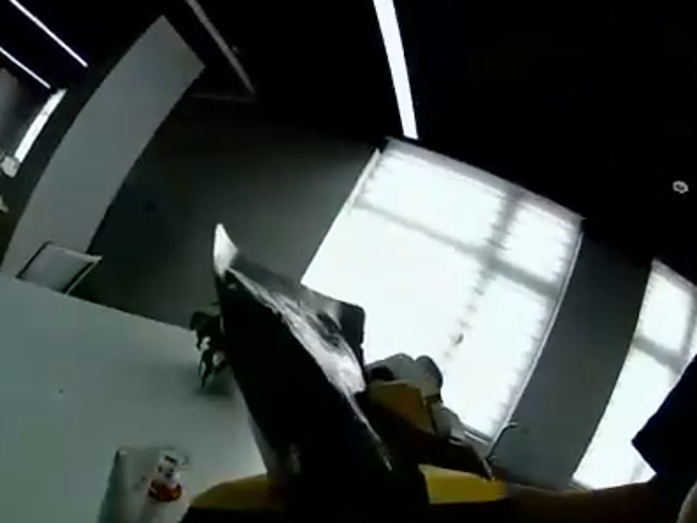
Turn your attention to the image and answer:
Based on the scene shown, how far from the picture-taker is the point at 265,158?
319.3cm

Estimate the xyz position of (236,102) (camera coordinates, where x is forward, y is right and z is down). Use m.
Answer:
(3.536, -1.156, -1.701)

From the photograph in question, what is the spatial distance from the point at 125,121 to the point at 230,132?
3.726ft

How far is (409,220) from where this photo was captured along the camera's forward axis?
2837 millimetres

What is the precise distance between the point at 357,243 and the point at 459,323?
0.981m

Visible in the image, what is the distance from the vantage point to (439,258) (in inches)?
106.06

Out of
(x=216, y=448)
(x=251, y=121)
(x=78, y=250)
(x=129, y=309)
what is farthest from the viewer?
(x=251, y=121)

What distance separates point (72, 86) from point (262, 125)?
187.0cm

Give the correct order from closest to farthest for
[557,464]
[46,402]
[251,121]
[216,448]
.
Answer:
[46,402] → [216,448] → [557,464] → [251,121]

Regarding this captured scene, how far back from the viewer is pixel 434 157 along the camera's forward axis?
295.3cm

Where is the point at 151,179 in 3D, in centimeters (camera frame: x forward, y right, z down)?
(339.5, -201.3, -89.3)

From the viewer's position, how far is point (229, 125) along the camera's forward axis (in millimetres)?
3436

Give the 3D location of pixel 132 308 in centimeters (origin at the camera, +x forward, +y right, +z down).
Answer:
(296.3, -197.5, 38.4)

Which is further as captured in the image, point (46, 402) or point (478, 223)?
point (478, 223)

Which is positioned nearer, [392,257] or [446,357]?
[446,357]

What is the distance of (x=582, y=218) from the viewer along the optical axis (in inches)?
98.04

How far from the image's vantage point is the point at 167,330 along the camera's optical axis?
1444 millimetres

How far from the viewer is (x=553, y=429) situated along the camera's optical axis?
2054 mm

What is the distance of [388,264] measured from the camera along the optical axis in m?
2.760

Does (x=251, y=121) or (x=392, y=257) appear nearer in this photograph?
(x=392, y=257)

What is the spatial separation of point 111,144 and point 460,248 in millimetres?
2860

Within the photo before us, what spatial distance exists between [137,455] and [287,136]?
3303mm

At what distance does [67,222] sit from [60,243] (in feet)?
0.595
